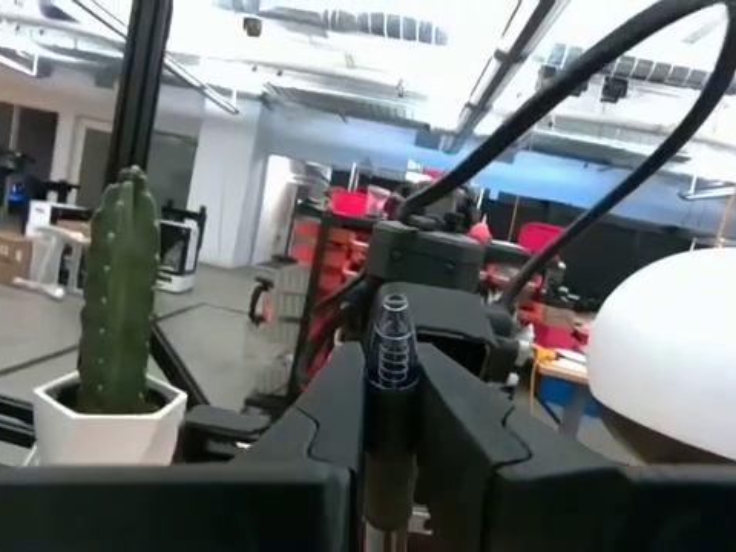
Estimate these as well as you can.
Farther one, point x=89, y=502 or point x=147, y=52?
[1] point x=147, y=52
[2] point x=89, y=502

[1]

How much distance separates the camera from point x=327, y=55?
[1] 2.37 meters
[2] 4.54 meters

[2]

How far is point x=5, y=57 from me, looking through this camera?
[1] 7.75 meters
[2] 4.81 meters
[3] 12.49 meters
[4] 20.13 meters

[2]

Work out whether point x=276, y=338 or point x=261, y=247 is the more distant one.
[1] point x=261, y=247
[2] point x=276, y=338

[1]

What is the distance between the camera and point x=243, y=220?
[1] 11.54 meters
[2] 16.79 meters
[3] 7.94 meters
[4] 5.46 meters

[4]

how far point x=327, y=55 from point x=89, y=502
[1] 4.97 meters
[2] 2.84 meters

[1]

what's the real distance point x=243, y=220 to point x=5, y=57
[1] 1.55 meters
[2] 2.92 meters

[2]

